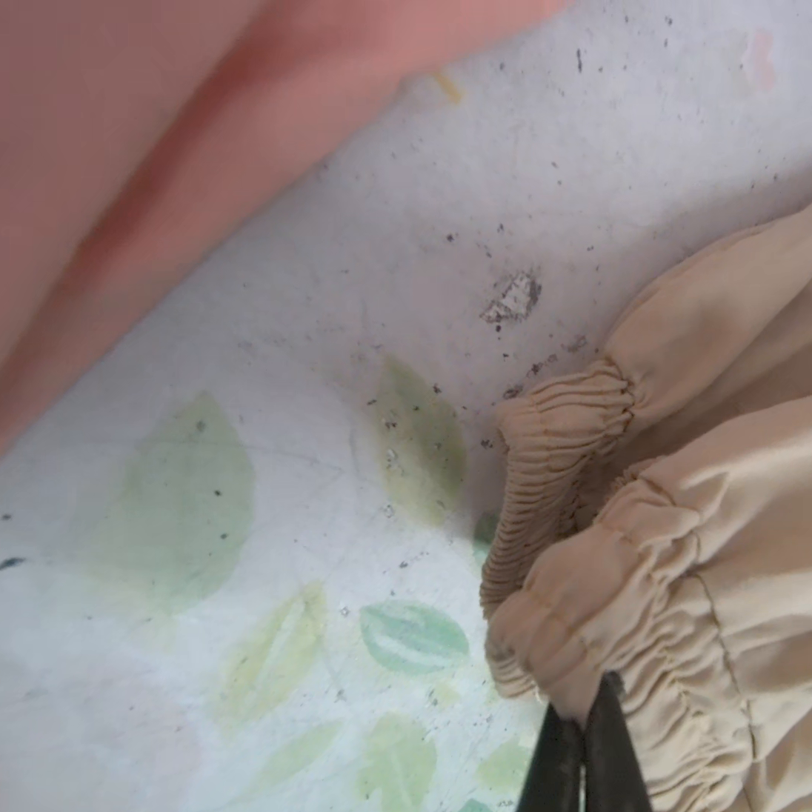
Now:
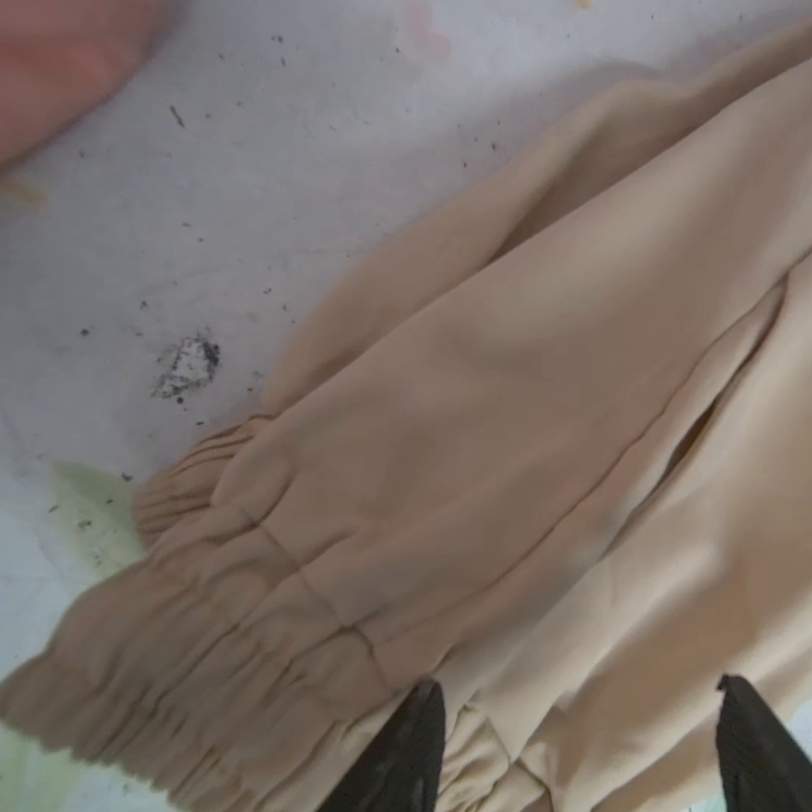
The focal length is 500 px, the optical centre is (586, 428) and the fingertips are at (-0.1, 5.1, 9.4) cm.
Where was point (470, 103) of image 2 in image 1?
[772, 134]
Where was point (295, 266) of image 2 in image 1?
[616, 232]
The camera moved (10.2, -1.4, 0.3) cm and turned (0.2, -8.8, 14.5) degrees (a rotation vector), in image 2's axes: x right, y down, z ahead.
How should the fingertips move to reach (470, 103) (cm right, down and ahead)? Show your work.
Match in image 1: (772, 134)
Lens distortion: small
Corrected for the turn = (772, 134) rotated by (-0.2, 8.8, -14.5) degrees = (777, 69)
Disparity in x = 777 - 470 = 307 px
Pixels from centre = 777 - 586 = 191 px
Depth = (focal length × move right - pixels from centre × move ahead) / disparity = (500 × 10.2 - 191 × 0.3) / 307 = (5100 - 57.3) / 307 = 5042.7 / 307 = 16.4 cm
Right of the camera ≈ -3.8 cm
Down from the camera ≈ -10.0 cm
From the fingertips = (right, down, depth) - fingertips = (-3.8, -10.0, 16.4) - (-0.1, 5.1, 9.4) = (-3.7, -15.1, 7.0) cm
Between the fingers? no
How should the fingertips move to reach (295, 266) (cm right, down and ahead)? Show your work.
Match in image 1: (616, 232)
Lens distortion: small
Corrected for the turn = (616, 232) rotated by (-0.2, 8.8, -14.5) degrees = (642, 220)
Disparity in x = 642 - 295 = 347 px
Pixels from centre = 642 - 586 = 56 px
Depth = (focal length × move right - pixels from centre × move ahead) / disparity = (500 × 10.2 - 56 × 0.3) / 347 = (5100 - 16.8) / 347 = 5083.2 / 347 = 14.6 cm
Right of the camera ≈ -8.5 cm
Down from the camera ≈ -4.4 cm
From the fingertips = (right, down, depth) - fingertips = (-8.5, -4.4, 14.6) - (-0.1, 5.1, 9.4) = (-8.4, -9.5, 5.2) cm
Between the fingers? no
